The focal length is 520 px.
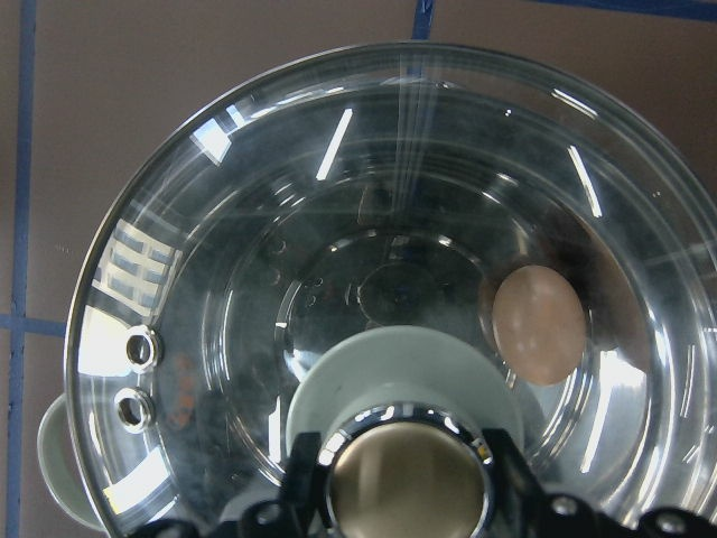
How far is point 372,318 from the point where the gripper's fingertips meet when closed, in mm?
119

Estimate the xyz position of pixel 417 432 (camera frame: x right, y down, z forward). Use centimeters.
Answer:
(1.3, 4.1, 12.8)

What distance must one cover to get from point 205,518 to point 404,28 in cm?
27.1

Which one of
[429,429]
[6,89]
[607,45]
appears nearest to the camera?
[429,429]

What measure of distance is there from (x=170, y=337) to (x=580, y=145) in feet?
0.58

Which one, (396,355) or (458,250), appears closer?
(396,355)

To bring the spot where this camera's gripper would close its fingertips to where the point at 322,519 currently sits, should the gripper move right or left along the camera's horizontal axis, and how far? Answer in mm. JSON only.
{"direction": "left", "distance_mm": 22}

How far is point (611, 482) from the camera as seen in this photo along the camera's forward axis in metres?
0.21

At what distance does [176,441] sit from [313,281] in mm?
90

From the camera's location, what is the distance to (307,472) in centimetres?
12.8

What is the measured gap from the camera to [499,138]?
20.1cm

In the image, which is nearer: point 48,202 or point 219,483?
point 219,483

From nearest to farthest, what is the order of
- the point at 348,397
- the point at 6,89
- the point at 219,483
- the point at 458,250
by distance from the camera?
1. the point at 348,397
2. the point at 219,483
3. the point at 458,250
4. the point at 6,89

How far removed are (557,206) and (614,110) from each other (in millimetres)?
46

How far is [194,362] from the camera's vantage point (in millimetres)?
221

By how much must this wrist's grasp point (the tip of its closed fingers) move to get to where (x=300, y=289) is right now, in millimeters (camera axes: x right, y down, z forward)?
(-41, -49, 85)

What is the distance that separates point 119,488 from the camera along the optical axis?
19.7 cm

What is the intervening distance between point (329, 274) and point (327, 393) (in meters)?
0.11

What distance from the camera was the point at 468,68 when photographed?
0.18 m

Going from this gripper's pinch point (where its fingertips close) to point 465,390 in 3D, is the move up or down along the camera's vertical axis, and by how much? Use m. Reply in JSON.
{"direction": "up", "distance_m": 0.024}

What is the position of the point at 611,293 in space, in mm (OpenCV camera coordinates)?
(104, 12, 218)

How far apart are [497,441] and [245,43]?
0.27m

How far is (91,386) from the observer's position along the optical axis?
7.62 inches

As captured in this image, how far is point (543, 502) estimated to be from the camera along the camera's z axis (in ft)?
0.37

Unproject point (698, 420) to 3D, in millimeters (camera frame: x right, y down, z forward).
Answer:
(121, 56, 186)

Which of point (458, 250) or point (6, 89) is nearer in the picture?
point (458, 250)

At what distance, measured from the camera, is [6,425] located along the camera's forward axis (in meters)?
0.36
